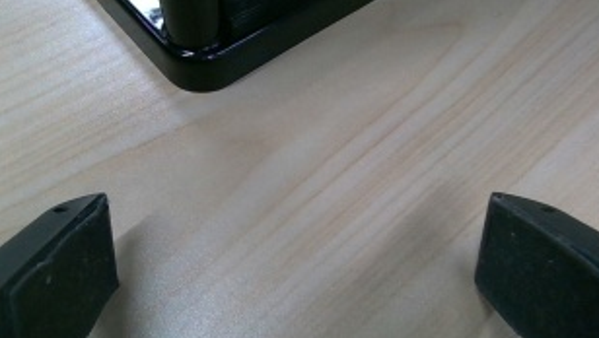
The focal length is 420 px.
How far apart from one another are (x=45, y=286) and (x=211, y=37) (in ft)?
0.26

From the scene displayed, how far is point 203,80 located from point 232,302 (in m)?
0.06

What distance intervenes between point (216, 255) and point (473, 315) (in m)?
0.06

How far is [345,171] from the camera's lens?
115 mm

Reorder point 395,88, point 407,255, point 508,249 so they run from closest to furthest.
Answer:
point 508,249 → point 407,255 → point 395,88

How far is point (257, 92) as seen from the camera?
4.95 inches

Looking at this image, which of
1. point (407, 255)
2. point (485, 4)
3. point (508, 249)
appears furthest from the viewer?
point (485, 4)

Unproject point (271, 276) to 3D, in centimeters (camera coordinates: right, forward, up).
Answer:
(-0.7, 9.9, -2.6)

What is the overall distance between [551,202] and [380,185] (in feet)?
0.15

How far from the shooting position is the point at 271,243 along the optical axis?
103 mm

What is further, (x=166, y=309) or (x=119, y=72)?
(x=119, y=72)

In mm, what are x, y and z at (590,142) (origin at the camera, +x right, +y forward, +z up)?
(82, 128, 7)

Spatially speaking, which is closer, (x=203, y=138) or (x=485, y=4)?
(x=203, y=138)

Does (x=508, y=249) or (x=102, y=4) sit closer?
(x=508, y=249)

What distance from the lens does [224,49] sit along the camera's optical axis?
0.12 metres

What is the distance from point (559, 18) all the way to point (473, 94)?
0.05 m

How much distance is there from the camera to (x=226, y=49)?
0.12 metres

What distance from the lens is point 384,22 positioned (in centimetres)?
14.6

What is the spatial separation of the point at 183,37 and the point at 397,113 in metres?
0.06

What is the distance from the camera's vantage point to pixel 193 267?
0.10 meters

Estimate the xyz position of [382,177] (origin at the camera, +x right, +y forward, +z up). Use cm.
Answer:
(2.2, 11.6, -0.2)

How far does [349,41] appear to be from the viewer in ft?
0.46

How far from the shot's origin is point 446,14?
0.15 metres
